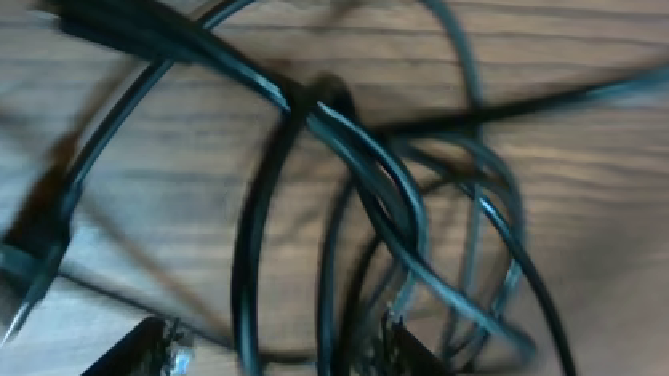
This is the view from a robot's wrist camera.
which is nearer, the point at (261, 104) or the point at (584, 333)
the point at (261, 104)
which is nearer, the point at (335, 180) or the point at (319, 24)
the point at (319, 24)
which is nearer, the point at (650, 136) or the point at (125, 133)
the point at (125, 133)
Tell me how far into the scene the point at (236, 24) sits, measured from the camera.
132mm
